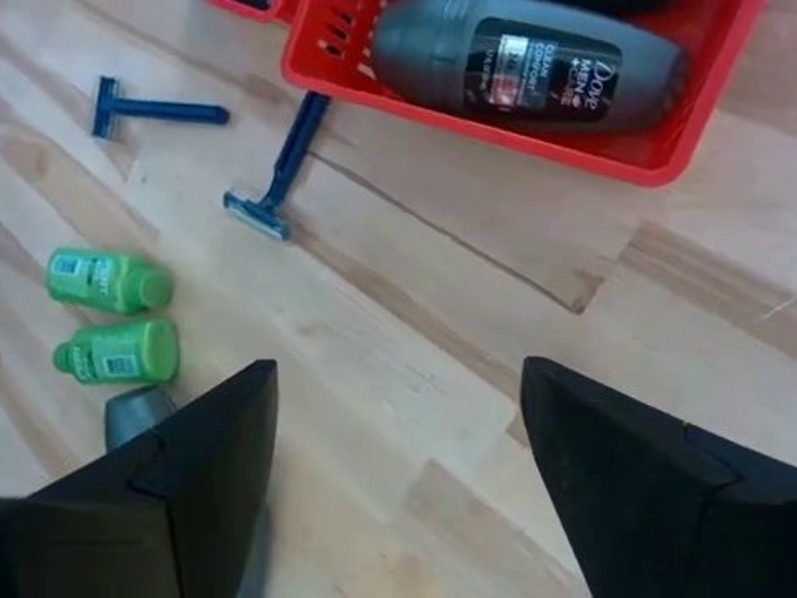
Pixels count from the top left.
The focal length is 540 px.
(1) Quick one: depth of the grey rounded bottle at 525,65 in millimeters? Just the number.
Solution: 186
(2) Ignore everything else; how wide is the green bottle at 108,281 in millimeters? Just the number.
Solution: 35
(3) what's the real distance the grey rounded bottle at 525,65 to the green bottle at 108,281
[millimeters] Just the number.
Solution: 257
